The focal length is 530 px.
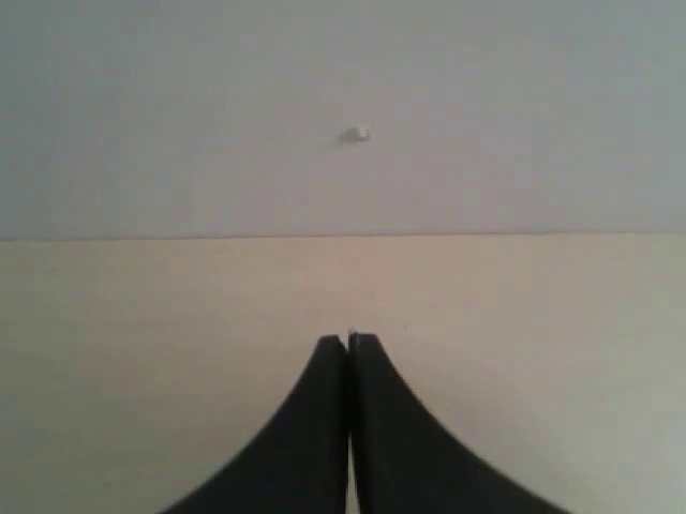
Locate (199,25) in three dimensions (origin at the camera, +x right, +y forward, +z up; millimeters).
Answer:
(-96, 361, 141)

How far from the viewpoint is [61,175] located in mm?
429

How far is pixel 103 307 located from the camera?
1.434 ft

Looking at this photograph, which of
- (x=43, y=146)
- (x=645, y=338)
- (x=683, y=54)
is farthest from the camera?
(x=645, y=338)

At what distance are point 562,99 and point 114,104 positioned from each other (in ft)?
1.22

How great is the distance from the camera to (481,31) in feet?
1.33

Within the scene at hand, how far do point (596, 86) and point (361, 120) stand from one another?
211 mm

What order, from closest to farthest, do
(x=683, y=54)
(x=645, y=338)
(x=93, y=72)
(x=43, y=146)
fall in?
(x=93, y=72) → (x=43, y=146) → (x=683, y=54) → (x=645, y=338)

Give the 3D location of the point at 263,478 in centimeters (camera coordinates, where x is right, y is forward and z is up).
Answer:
(-1.0, 6.6, -3.1)

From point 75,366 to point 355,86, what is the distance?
301 millimetres

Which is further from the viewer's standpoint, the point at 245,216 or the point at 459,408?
the point at 245,216

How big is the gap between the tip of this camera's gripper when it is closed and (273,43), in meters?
0.32

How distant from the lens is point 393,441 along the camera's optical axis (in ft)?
0.24

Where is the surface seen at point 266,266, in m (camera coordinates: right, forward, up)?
(-0.072, 0.506, -0.032)

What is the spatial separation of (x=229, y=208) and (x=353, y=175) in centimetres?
11.9

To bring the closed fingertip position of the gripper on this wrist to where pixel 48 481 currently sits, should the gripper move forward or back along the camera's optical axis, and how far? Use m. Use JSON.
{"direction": "forward", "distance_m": 0.215}

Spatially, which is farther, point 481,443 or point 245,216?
point 245,216

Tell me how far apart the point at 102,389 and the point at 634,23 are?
498 millimetres

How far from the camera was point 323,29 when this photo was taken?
38.0 cm

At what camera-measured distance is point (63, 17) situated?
1.115 feet

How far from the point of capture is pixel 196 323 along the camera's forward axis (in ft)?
1.45

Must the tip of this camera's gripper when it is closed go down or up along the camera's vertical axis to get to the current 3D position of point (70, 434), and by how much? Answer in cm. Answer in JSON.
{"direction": "down", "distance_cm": 10.4}

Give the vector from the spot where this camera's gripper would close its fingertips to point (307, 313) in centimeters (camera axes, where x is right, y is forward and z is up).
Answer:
(-3.2, 35.4, -4.0)

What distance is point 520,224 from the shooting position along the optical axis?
593 millimetres

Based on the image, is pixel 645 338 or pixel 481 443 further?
pixel 645 338

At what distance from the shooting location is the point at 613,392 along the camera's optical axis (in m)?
0.47

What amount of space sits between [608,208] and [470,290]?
203 millimetres
